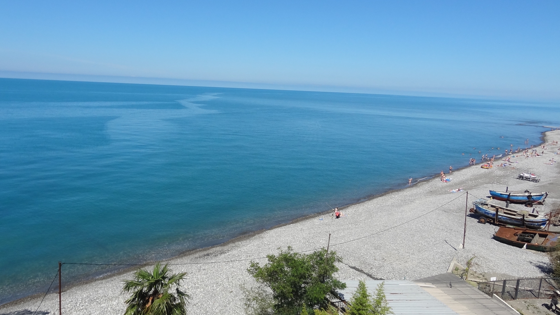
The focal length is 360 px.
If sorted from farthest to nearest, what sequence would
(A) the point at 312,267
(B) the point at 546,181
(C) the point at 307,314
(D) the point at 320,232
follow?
(B) the point at 546,181
(D) the point at 320,232
(A) the point at 312,267
(C) the point at 307,314

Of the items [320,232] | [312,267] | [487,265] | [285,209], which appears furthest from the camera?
[285,209]

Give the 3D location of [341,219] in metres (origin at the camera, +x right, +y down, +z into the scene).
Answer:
(7.25, 7.31, 41.87)

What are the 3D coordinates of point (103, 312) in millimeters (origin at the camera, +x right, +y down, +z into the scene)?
(-11552, 10101, 22686)

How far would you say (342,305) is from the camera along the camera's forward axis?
17974 millimetres

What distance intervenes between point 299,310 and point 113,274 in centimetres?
1965

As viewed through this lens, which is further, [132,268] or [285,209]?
[285,209]

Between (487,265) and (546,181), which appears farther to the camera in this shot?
(546,181)

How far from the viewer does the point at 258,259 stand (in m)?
30.9

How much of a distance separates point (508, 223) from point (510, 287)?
19229 mm

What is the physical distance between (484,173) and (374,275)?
159 feet

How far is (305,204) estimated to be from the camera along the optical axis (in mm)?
48528

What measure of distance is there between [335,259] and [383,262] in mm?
12761

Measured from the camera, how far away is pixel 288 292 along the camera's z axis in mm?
16618

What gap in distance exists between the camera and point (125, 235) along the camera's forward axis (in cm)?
3640

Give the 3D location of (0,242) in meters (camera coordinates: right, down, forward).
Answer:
(-26.56, 8.11, 32.90)

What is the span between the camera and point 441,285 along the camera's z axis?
20662 mm

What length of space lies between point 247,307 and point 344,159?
5716 centimetres

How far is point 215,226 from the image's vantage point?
4001 cm

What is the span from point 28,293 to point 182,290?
11881 mm

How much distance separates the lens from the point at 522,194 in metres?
46.0

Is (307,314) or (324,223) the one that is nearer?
(307,314)

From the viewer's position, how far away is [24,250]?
1264 inches
